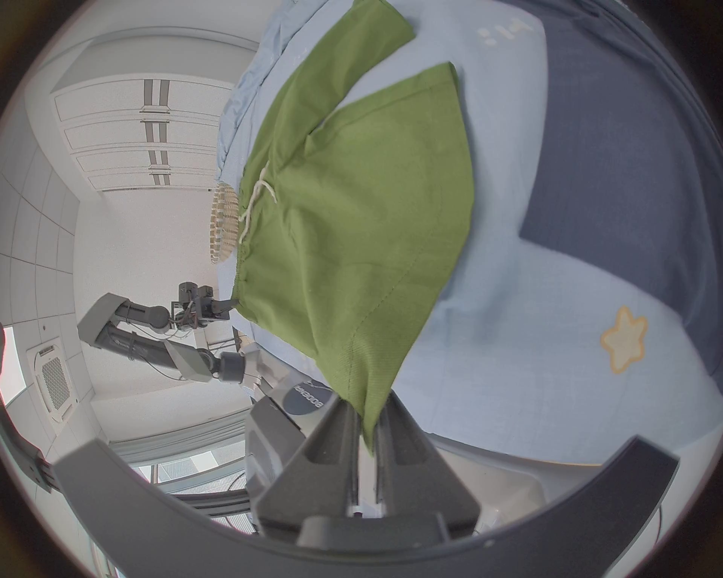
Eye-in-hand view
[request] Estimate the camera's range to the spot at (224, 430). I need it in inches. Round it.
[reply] 100
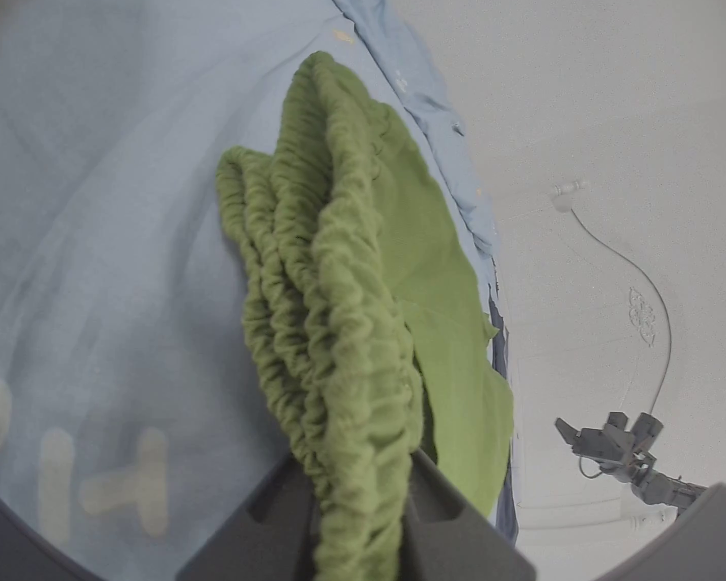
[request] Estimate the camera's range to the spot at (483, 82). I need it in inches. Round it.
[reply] 44
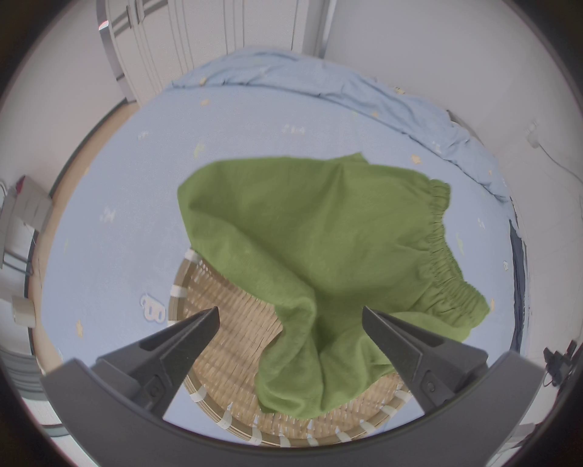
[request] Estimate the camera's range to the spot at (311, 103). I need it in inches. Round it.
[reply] 14
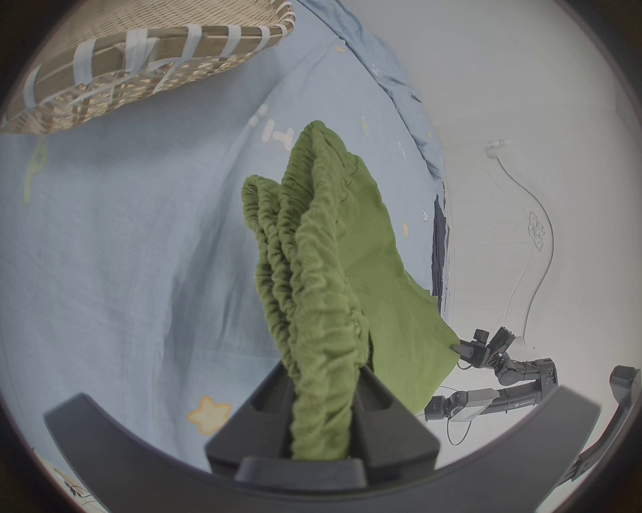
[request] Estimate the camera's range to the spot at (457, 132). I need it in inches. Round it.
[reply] 41
